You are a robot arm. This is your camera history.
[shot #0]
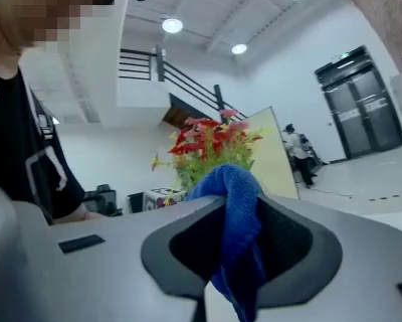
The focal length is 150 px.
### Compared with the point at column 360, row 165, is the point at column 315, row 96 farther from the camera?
Yep.

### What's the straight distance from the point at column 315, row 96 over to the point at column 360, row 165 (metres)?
2.60 m.

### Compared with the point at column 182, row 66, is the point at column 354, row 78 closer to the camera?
Yep.

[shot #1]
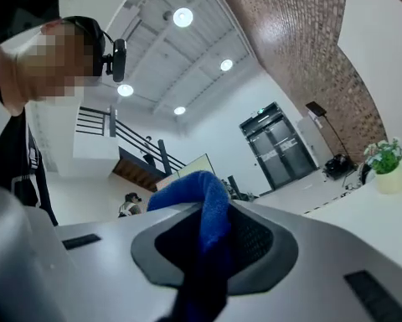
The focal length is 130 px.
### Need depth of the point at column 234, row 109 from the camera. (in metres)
5.40 m.

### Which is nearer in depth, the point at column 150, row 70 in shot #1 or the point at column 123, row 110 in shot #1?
The point at column 150, row 70 in shot #1.

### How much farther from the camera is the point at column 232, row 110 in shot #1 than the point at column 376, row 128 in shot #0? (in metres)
3.02 m.

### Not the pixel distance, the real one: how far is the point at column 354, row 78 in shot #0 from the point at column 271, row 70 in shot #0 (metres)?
3.16 m.

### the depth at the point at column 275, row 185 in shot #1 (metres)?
4.56 m.

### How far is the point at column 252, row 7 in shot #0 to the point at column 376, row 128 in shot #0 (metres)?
5.80 m.

